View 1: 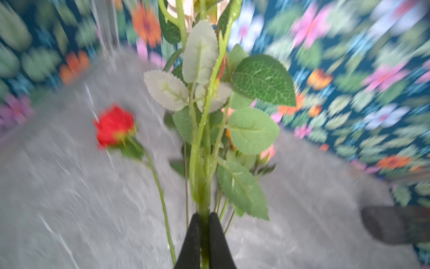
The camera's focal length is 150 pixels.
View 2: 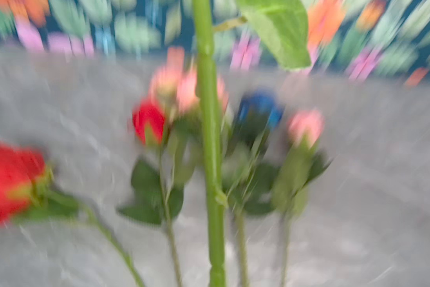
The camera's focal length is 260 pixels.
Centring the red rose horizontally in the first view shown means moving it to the right.
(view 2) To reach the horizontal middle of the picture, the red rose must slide right.
